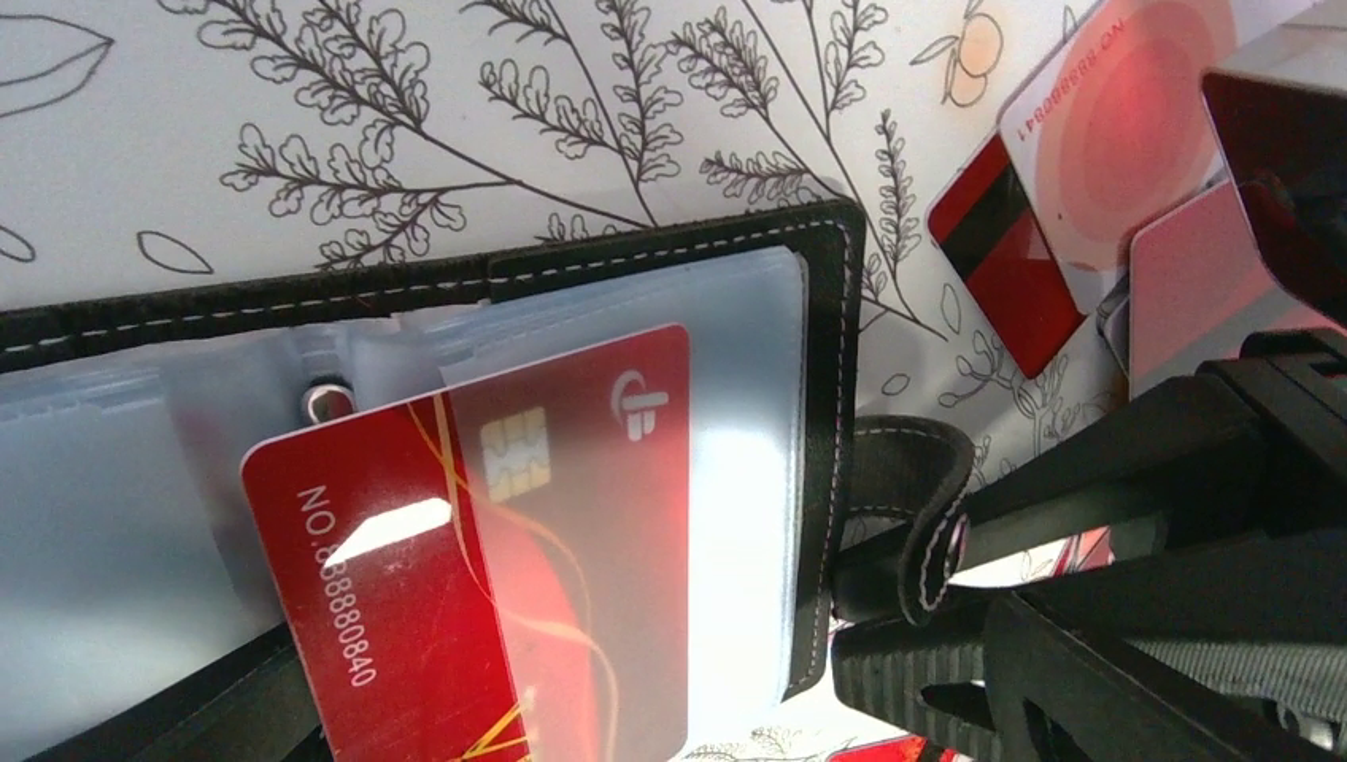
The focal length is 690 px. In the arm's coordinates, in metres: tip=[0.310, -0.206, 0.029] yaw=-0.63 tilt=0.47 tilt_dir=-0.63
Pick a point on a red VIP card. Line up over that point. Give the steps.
Red VIP card: pixel (469, 511)
Where the gripper would land: (654, 575)
Offset right in the image ~ -0.025 m
Offset up in the image ~ 0.023 m
Image right, in the arm's axes = (cos(yaw), sin(yaw)) = (cos(-0.63), sin(-0.63)) = (0.808, -0.589)
Image up, in the arm's axes = (-sin(yaw), cos(yaw)) = (0.589, 0.808)
Move = offset right * image right + offset up * image up = -0.025 * (0.808, -0.589) + 0.023 * (0.589, 0.808) = (-0.007, 0.033) m
Goal = tip + move = (0.310, -0.206) + (-0.007, 0.033) = (0.303, -0.173) m
Length of the move = sqrt((-0.007)**2 + 0.033**2) = 0.034 m
Lined up before moving (within 0.02 m)? 0.034 >= 0.02, so no
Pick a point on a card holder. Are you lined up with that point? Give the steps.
Card holder: pixel (91, 329)
Where the gripper would land: (654, 575)
Offset right in the image ~ -0.057 m
Offset up in the image ~ 0.048 m
Image right, in the arm's axes = (cos(yaw), sin(yaw)) = (cos(-0.63), sin(-0.63)) = (0.808, -0.589)
Image up, in the arm's axes = (-sin(yaw), cos(yaw)) = (0.589, 0.808)
Move = offset right * image right + offset up * image up = -0.057 * (0.808, -0.589) + 0.048 * (0.589, 0.808) = (-0.018, 0.072) m
Goal = tip + move = (0.310, -0.206) + (-0.018, 0.072) = (0.292, -0.134) m
Length of the move = sqrt((-0.018)**2 + 0.072**2) = 0.074 m
Lined up (within 0.02 m)? 0.074 >= 0.02, so no
